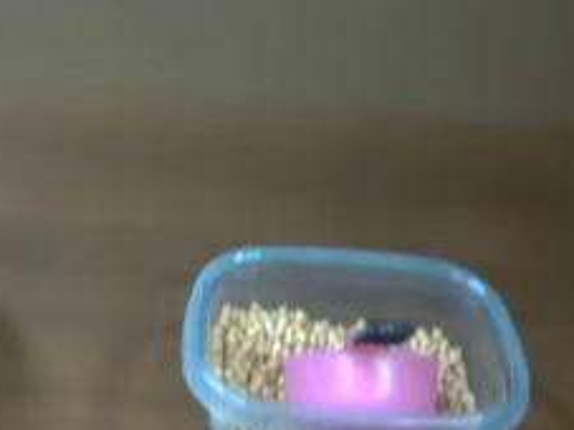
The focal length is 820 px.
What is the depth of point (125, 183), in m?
0.605
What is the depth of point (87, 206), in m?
0.578
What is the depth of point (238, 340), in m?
0.422
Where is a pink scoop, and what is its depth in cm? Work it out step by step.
Pixel: (362, 378)
Opposite edges: (286, 373), (435, 382)
Span in the image = sqrt((435 - 286)^2 + (382 - 373)^2) = 149 px
True span: about 6.7 cm
Distance = focal length * true span / span in the image = 820 * 6.7 / 149 = 36.9 cm
